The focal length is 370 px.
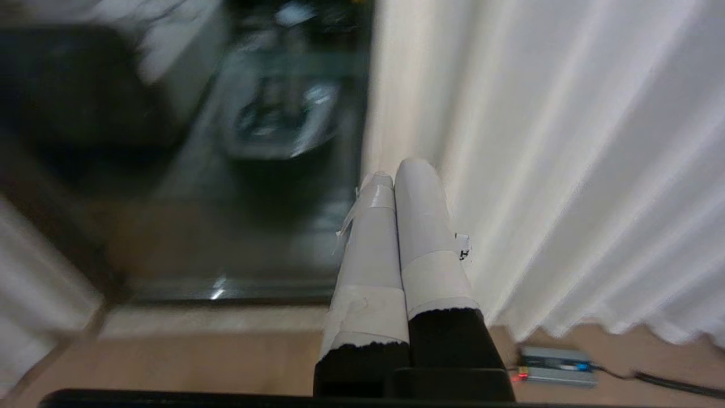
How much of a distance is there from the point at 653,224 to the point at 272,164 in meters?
0.863

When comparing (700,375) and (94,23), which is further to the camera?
(700,375)

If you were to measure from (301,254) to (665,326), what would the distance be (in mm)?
1230

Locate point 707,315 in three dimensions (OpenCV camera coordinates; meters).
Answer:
(1.053, 0.328, 1.102)

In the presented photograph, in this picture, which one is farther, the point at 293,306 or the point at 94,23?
the point at 293,306

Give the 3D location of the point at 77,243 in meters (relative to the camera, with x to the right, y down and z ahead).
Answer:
(-0.758, 0.092, 0.940)

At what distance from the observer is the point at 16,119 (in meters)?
0.692

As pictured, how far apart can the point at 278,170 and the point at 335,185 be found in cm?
13.3

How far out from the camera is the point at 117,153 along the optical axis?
0.767 metres

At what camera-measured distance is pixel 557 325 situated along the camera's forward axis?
4.065 ft

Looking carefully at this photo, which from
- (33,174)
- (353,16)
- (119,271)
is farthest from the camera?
(119,271)

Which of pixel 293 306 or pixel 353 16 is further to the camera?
pixel 293 306

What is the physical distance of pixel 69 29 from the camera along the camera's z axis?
22.57 inches

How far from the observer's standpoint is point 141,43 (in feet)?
1.948

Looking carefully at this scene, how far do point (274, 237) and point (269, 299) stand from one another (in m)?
0.300

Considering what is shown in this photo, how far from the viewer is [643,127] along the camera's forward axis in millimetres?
622

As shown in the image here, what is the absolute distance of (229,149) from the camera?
0.770m

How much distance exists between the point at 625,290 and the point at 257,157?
1154mm

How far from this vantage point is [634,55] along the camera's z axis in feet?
1.631

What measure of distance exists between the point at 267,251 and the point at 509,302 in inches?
31.23

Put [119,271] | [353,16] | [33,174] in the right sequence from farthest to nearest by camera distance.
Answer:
1. [119,271]
2. [33,174]
3. [353,16]

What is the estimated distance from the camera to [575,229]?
842mm

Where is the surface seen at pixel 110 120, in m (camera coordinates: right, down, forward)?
(-0.505, -0.174, 0.705)
